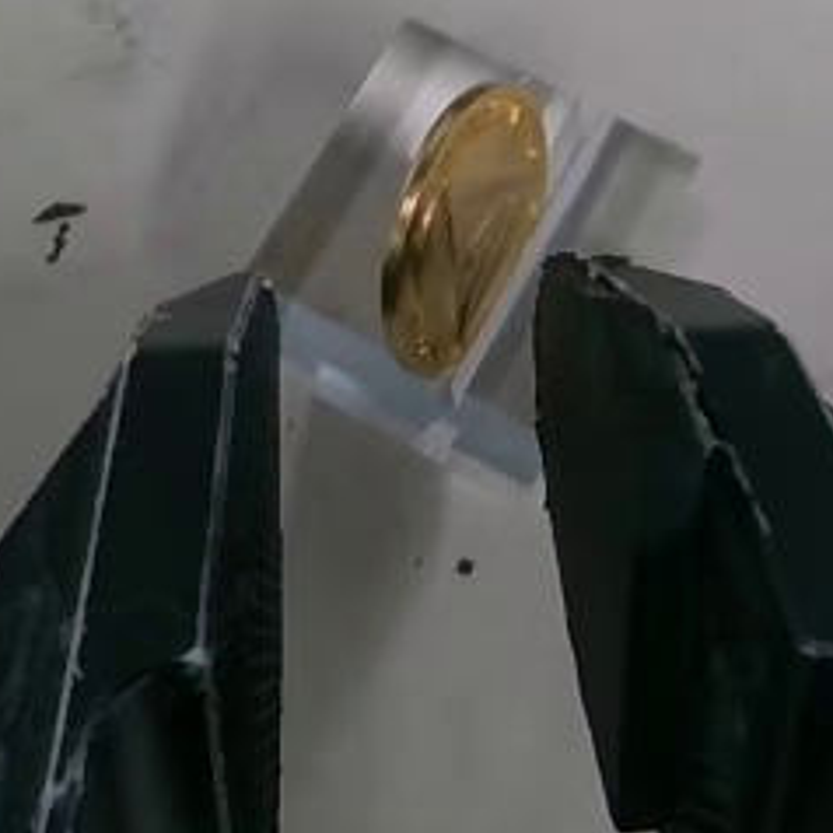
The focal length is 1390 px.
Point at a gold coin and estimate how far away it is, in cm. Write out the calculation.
Position in the image: (474, 194)
Edges: (394, 353), (524, 93)
Size in pixels = √((524 - 394)² + (353 - 93)²) = 291 px
Real size ≈ 2.4 cm
Depth = focal length × real size / size in pixels = 1390 × 2.4 / 291 = 11.5 cm
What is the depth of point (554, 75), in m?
0.133
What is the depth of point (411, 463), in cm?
11.8
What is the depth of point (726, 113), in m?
0.131
